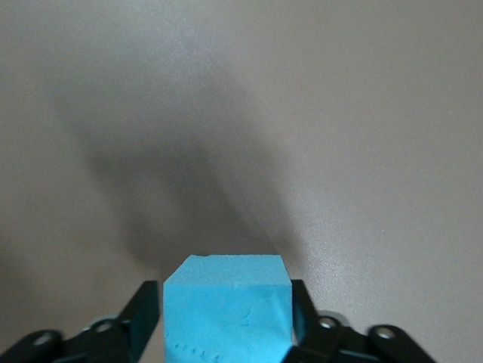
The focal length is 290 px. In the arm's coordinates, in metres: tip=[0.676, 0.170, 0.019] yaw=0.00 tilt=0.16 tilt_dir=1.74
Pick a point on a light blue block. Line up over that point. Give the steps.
Light blue block: pixel (227, 308)
Where the gripper would land: (224, 289)
Gap right in the image ~ 0.005 m
Gap up in the image ~ 0.005 m, ignoring height (the point only appears below the landing spot because of the viewpoint)
Image right, in the arm's axes = (cos(yaw), sin(yaw)) = (cos(0.00), sin(0.00)) = (1.000, 0.000)
Image up, in the arm's axes = (-sin(yaw), cos(yaw)) = (0.000, 1.000)
Move = gap right * image right + gap up * image up = 0.005 * (1.000, 0.000) + 0.005 * (0.000, 1.000) = (0.005, 0.005) m
New position = tip + move = (0.676, 0.170) + (0.005, 0.005) = (0.681, 0.175) m
Distance to move = sqrt(0.005**2 + 0.005**2) = 0.007 m
Lined up already (within 0.02 m)? 0.007 < 0.02, so yes
